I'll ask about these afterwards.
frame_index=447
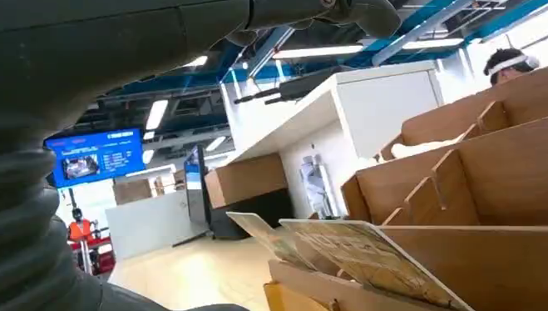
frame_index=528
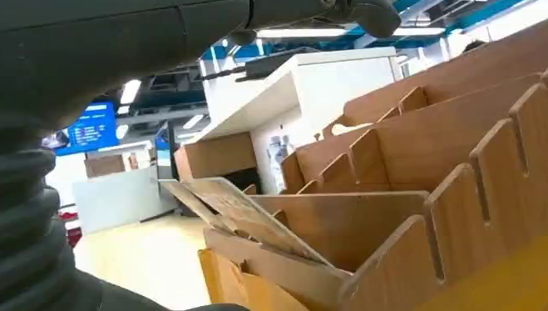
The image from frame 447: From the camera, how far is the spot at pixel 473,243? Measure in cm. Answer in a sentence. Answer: From the lens, the spot at pixel 473,243 is about 11.8cm away.
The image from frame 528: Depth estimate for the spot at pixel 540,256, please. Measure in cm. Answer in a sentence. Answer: The z-distance from the camera to the spot at pixel 540,256 is 11.7cm.
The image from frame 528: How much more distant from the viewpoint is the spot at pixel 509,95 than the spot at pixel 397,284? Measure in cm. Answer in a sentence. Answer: With the spot at pixel 397,284 set to zero depth, the spot at pixel 509,95 sits at 4.9cm.
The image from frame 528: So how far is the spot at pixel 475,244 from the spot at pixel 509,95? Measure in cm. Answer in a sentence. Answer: The spot at pixel 509,95 lies at a distance from the spot at pixel 475,244 of about 7.4cm.
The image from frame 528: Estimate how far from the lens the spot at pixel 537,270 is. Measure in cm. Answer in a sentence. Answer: The depth at the spot at pixel 537,270 is 11.6cm.
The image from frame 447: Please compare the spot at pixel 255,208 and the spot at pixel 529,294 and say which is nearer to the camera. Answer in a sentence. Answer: Comparing the spot at pixel 255,208 with the spot at pixel 529,294, the nearer to the camera is the spot at pixel 529,294.
